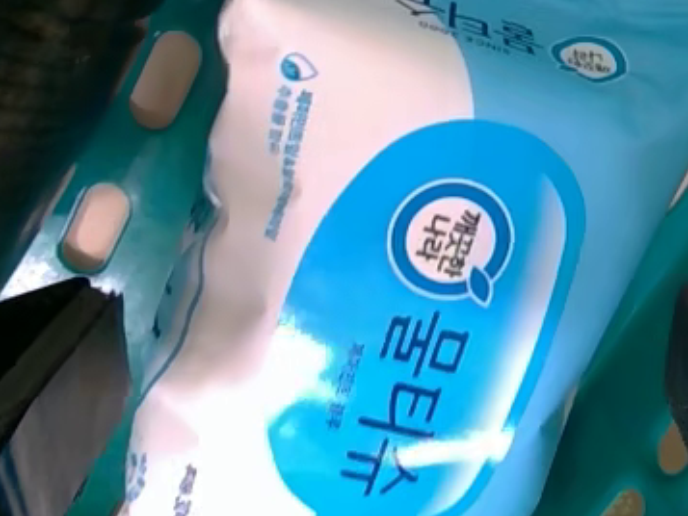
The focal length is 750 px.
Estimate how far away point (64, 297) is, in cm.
10.7
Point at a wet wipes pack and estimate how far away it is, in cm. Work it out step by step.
Position in the image: (469, 112)
Edges: (206, 180), (604, 325)
Size in pixels = √((604 − 206)² + (325 − 180)²) = 424 px
True size ≈ 7.1 cm
Distance = focal length × true size ÷ size in pixels = 750 × 7.1 ÷ 424 = 12.6 cm
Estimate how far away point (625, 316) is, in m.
0.187
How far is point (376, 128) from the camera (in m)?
0.114
